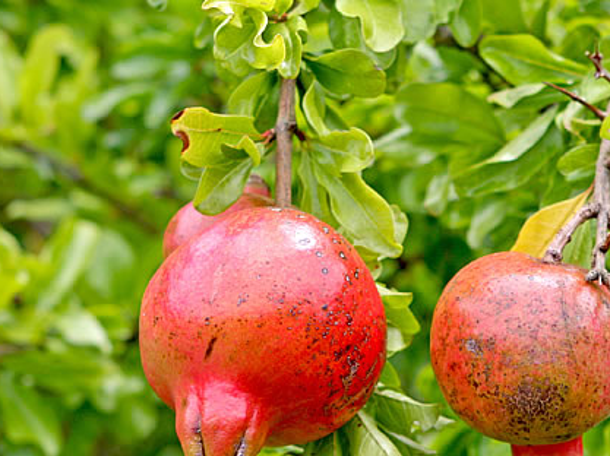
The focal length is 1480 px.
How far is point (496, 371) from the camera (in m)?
0.498
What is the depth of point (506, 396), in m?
0.498
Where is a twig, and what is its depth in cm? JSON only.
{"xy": [604, 192], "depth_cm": 52.5}
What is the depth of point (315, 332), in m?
0.496
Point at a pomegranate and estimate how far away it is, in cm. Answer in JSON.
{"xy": [259, 336], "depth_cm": 49.1}
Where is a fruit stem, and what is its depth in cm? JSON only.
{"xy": [284, 143], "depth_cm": 54.7}
